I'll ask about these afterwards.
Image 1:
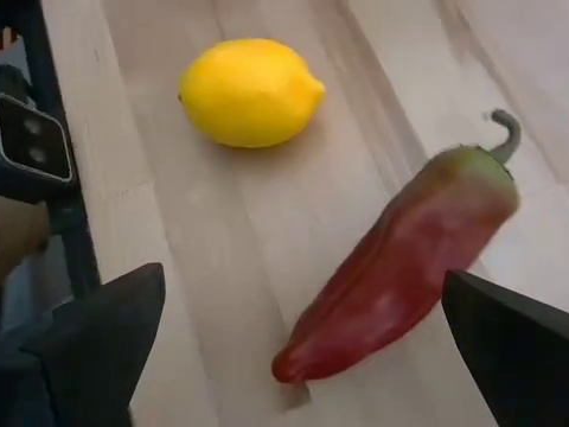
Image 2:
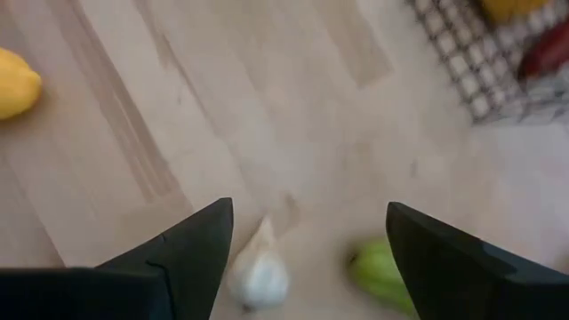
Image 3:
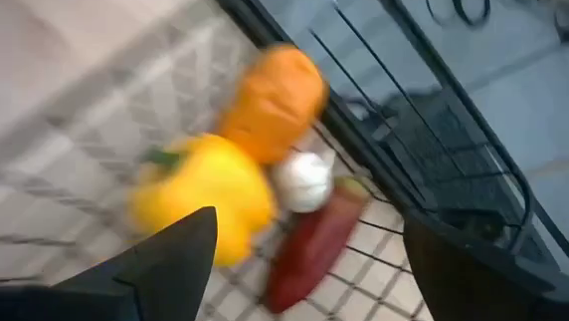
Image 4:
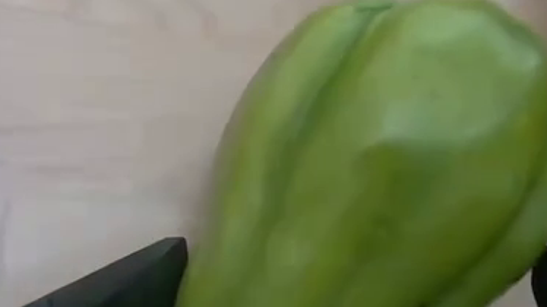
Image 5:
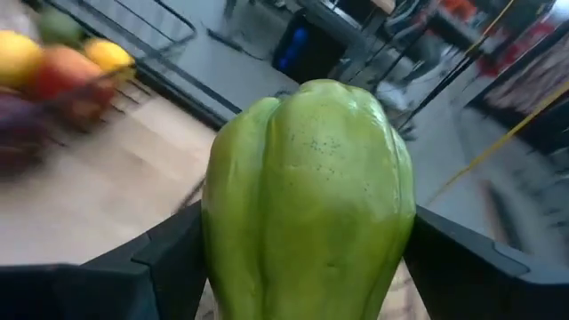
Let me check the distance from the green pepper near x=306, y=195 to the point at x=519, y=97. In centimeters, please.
584.1 centimetres.
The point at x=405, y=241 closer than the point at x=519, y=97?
Yes.
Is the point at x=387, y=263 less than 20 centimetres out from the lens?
Yes.
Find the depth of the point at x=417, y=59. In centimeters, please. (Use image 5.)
279.7 centimetres.
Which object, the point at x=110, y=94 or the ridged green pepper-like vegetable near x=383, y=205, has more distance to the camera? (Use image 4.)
The point at x=110, y=94.
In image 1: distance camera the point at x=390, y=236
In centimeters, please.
15.7 centimetres.
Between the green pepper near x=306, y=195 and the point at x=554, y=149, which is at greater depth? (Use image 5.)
The point at x=554, y=149.
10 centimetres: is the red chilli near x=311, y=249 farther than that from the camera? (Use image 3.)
Yes.
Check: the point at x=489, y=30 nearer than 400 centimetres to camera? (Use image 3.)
Yes.
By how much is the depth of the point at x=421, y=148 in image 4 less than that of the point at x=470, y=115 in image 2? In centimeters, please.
23.3 centimetres.
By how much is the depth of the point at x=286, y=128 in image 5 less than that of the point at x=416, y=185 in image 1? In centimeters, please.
8.0 centimetres.
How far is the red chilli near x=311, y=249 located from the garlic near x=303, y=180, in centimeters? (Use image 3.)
5.7 centimetres.
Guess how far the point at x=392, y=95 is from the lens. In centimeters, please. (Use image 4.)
8.5 centimetres.
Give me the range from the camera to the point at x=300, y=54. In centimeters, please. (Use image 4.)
9.7 centimetres.
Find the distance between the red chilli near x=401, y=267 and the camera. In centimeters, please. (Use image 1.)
15.1 centimetres.
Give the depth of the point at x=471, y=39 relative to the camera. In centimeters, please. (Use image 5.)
232.6 centimetres.
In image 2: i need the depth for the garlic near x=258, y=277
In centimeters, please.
20.4 centimetres.
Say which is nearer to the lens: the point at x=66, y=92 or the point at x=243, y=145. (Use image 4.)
The point at x=243, y=145.
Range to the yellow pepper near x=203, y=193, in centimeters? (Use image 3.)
17.7 centimetres.
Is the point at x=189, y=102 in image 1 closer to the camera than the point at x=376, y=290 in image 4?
No.
